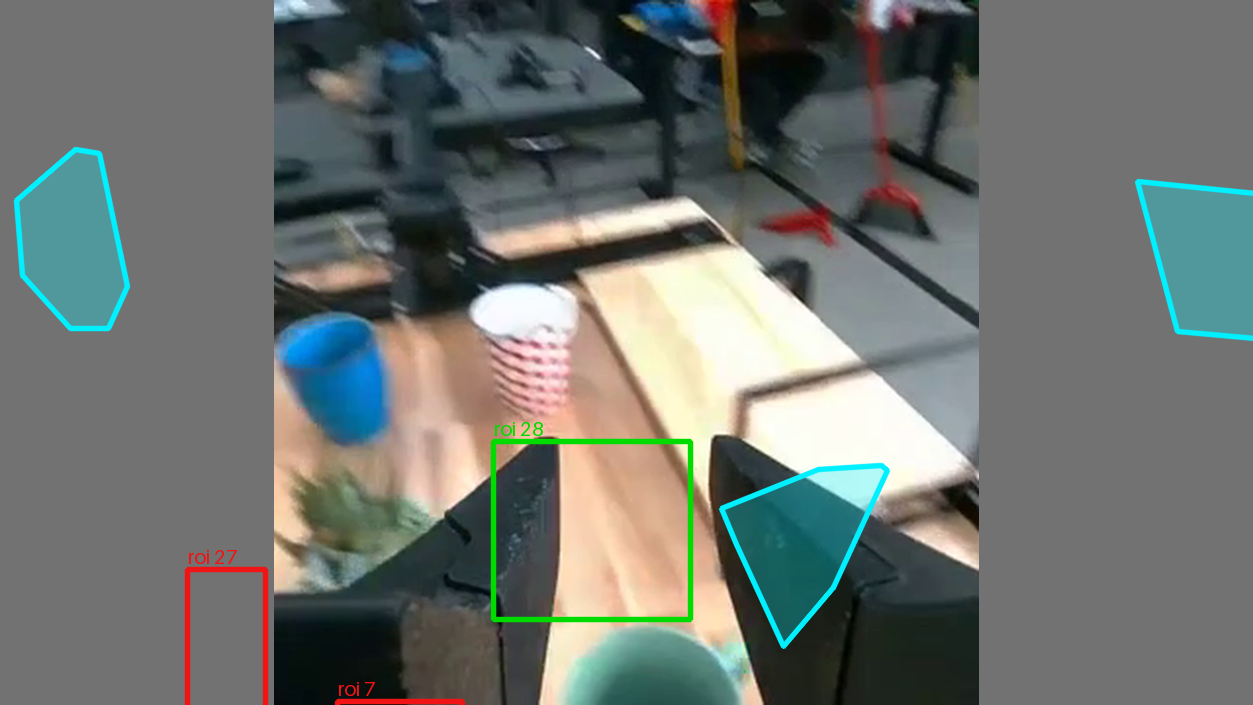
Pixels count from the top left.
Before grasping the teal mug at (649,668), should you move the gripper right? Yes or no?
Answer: yes
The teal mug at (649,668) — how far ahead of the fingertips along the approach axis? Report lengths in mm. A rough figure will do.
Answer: approx. 169 mm
